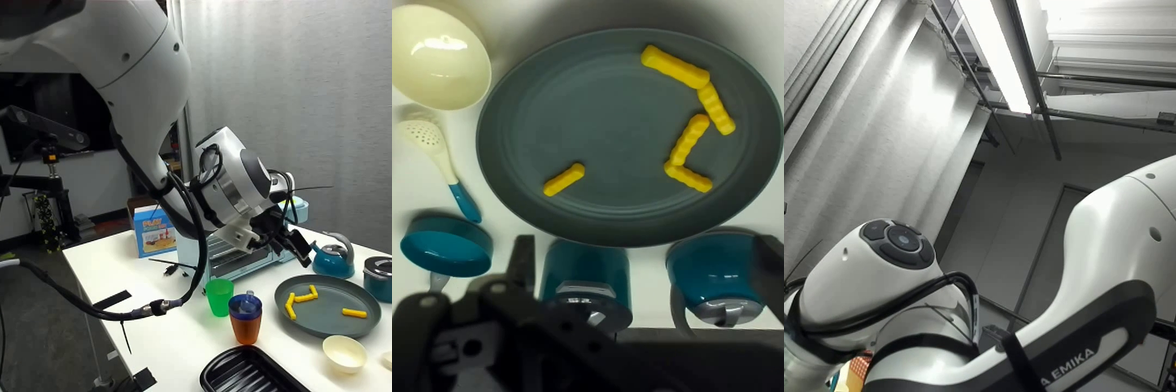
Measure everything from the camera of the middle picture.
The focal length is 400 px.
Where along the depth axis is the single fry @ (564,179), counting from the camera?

39.5 cm.

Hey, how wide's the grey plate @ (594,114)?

25.2 cm.

